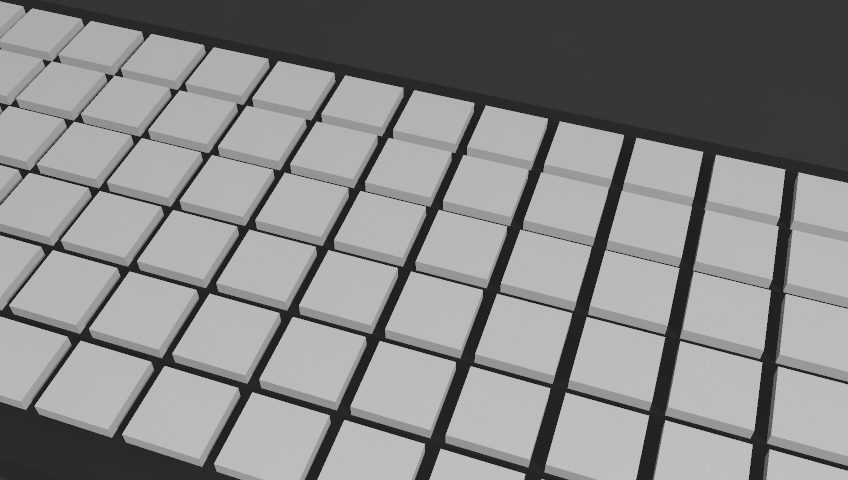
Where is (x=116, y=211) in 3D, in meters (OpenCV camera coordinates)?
(-0.069, -0.006, 0.211)

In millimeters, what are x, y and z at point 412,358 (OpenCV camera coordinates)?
(-2, 23, 184)

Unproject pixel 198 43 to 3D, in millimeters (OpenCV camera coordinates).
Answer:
(-62, -54, 257)

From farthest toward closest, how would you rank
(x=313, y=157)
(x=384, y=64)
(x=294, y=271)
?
(x=384, y=64)
(x=313, y=157)
(x=294, y=271)

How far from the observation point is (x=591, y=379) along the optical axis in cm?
18.1

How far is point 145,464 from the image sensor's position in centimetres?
17.3

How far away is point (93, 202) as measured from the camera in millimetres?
213

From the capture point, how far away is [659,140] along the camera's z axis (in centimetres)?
23.0

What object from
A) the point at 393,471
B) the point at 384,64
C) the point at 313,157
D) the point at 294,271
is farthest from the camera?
the point at 384,64

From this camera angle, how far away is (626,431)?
0.17m

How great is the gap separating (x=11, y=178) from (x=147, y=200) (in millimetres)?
33

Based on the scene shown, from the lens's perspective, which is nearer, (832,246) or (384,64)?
(832,246)

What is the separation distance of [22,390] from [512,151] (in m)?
0.12

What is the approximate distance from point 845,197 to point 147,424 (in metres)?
0.16

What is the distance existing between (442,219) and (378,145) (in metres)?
0.03

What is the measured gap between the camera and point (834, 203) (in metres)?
0.21

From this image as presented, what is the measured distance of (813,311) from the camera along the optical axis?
192mm

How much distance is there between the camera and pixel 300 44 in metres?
0.28

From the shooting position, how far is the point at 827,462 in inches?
6.78

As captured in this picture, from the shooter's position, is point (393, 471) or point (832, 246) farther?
point (832, 246)

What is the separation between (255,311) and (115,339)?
0.03 metres

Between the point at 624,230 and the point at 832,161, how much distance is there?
76mm
